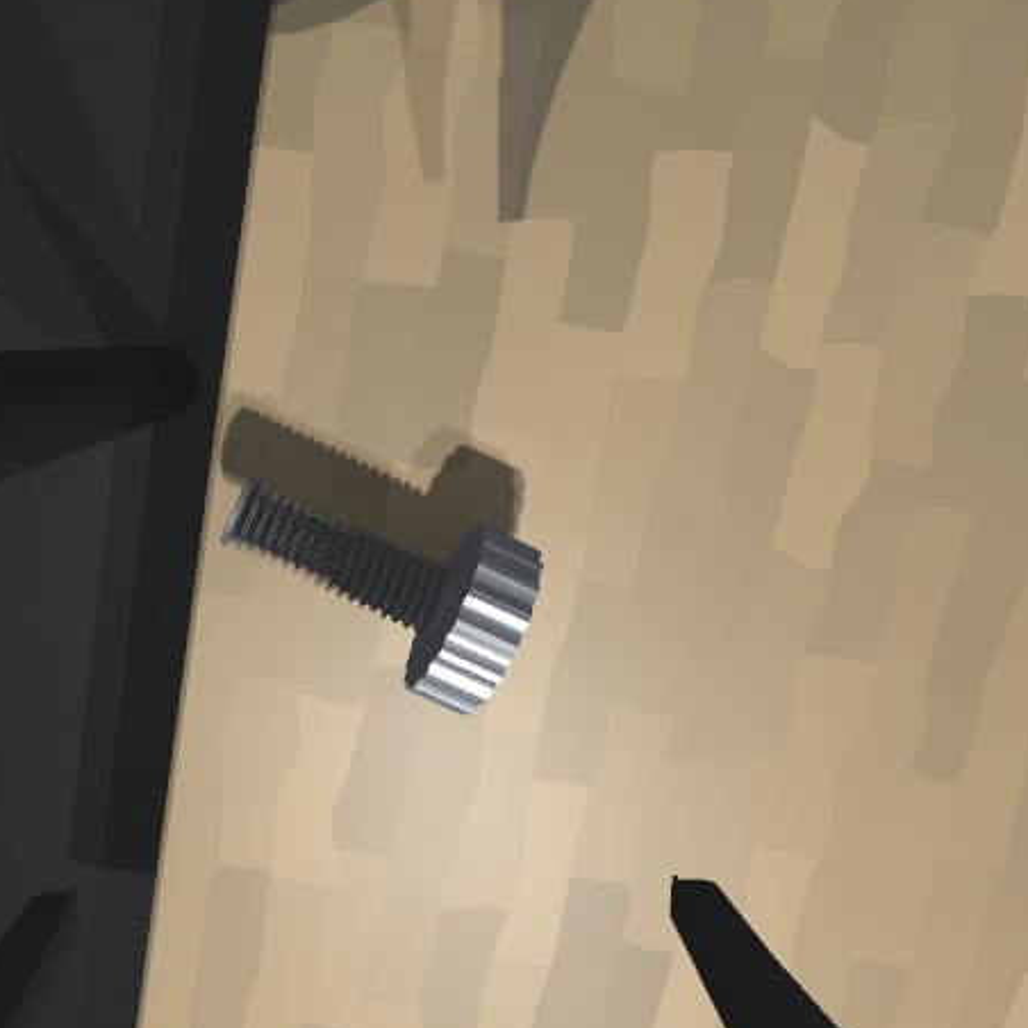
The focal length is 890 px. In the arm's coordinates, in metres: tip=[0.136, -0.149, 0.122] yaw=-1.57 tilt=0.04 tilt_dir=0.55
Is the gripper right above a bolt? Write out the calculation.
Bolt: pixel (446, 606)
Where the gripper would land: (381, 609)
Error right in the picture ≈ 0.017 m
Error up in the picture ≈ 0.002 m
Picture right, in the arm's axes = (cos(yaw), sin(yaw)) = (cos(-1.57), sin(-1.57)) = (0.001, -1.000)
Picture up, in the arm's axes = (-sin(yaw), cos(yaw)) = (1.000, 0.001)
Move = error right * picture right + error up * picture up = 0.017 * (0.001, -1.000) + 0.002 * (1.000, 0.001) = (0.002, -0.017) m
New position = tip + move = (0.136, -0.149) + (0.002, -0.017) = (0.138, -0.166) m
Length of the move = sqrt(0.002^2 + (-0.017)^2) = 0.017 m
Lined up (within 0.02 m)? 0.017 < 0.02, so yes
